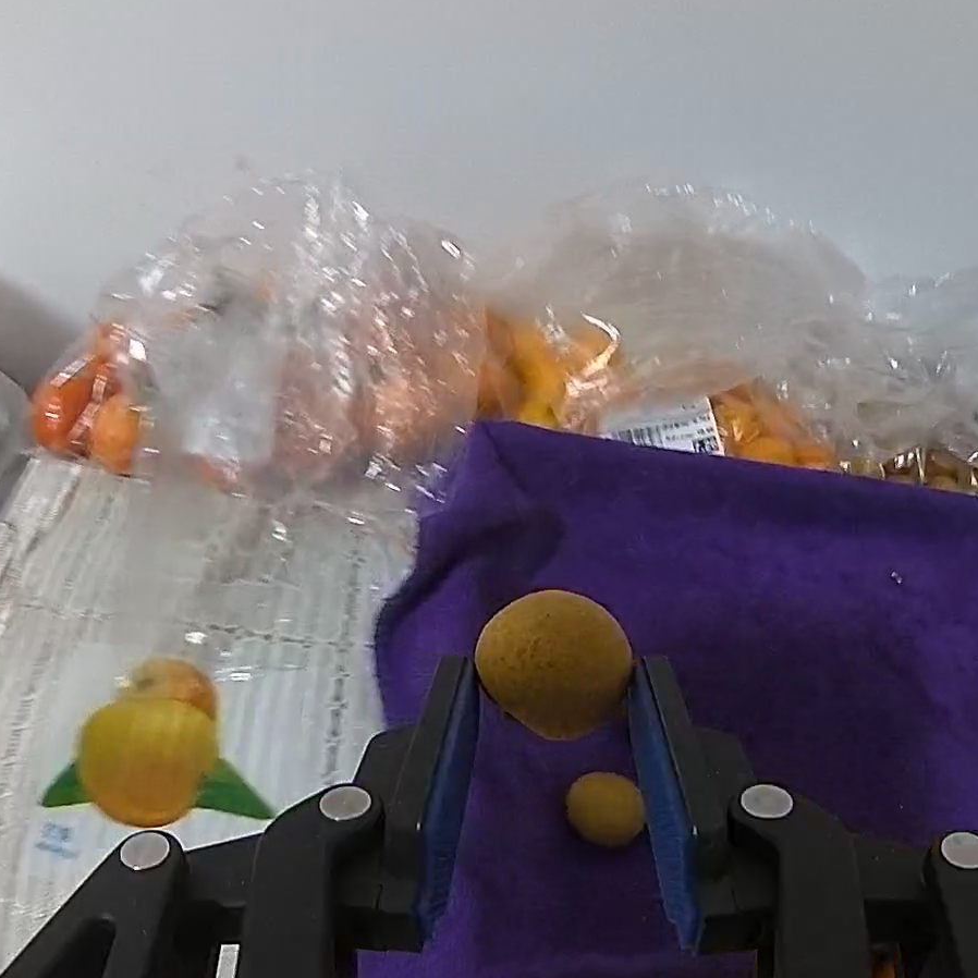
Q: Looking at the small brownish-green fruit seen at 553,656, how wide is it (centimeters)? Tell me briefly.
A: About 2.7 cm.
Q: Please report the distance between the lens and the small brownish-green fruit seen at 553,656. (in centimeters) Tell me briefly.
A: 11.0 cm, roughly.
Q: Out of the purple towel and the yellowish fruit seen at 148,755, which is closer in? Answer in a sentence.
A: The yellowish fruit is nearer the lens.
